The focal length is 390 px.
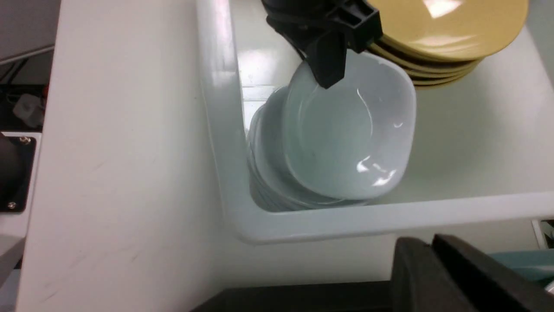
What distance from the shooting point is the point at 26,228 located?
15.09 inches

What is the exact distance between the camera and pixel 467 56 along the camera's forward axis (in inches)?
15.15

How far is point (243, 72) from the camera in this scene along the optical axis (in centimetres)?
47.9

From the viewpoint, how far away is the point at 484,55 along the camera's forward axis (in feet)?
1.260

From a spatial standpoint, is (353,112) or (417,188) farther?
(417,188)

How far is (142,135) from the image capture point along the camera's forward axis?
0.430 m

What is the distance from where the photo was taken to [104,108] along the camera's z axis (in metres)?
0.435

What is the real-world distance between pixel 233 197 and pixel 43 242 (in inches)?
8.75

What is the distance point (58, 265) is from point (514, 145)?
0.531 metres

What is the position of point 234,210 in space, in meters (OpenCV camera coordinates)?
(-0.035, 0.033, 0.274)

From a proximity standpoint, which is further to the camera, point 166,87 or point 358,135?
point 166,87

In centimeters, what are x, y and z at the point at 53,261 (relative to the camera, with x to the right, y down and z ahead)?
(-21.7, 9.3, 37.0)

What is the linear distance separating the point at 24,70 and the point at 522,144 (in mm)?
1281

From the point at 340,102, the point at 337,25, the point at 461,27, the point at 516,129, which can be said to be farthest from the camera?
the point at 516,129

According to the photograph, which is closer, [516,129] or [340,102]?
[340,102]

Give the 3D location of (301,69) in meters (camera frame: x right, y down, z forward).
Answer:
(0.013, -0.075, 0.317)

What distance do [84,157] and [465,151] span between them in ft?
1.431

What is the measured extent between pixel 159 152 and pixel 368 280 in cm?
26.0

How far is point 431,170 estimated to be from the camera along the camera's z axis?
0.468 meters

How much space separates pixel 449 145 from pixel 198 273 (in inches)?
12.98

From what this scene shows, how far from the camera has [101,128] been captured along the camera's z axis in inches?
16.76

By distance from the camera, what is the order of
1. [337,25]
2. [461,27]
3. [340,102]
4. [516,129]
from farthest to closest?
[516,129], [461,27], [340,102], [337,25]

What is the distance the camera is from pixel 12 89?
3.768 feet
